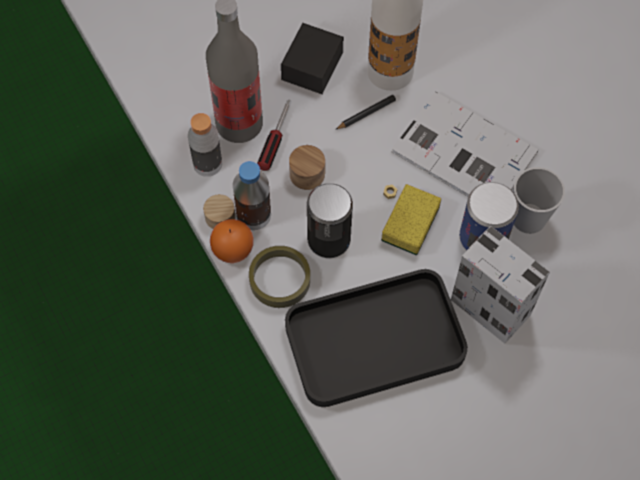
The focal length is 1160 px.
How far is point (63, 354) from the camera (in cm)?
249.5
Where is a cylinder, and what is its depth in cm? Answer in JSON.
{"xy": [307, 167], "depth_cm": 176.1}
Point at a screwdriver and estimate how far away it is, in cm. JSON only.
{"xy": [273, 142], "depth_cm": 180.3}
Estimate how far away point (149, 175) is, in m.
2.686
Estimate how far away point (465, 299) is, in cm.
167.2
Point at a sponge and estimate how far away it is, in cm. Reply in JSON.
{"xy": [411, 219], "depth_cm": 173.7}
